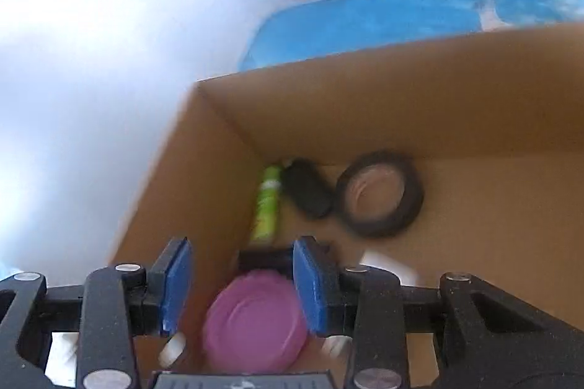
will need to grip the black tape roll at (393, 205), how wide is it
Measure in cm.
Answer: Just about 6.6 centimeters.
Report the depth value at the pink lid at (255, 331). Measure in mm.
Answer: It's roughly 313 millimeters from the lens.
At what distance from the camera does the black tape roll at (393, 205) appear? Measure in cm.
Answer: 32.0 centimeters, roughly.
